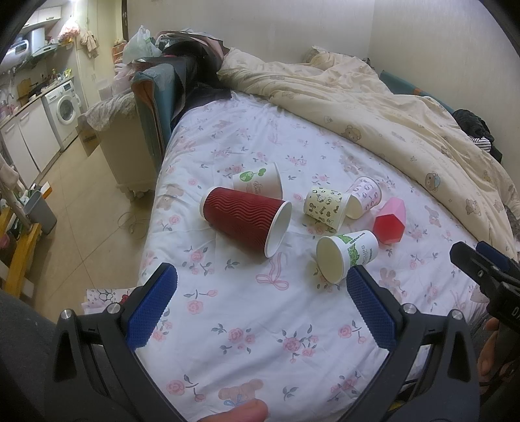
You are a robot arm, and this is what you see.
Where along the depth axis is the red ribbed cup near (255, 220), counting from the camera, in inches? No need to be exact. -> 10 in.
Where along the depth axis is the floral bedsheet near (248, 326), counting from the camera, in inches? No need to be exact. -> 8 in.
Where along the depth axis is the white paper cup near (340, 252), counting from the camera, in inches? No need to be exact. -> 9 in.
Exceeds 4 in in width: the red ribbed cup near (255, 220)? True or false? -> False.
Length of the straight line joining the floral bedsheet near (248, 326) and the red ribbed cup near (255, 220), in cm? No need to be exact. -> 14 cm.
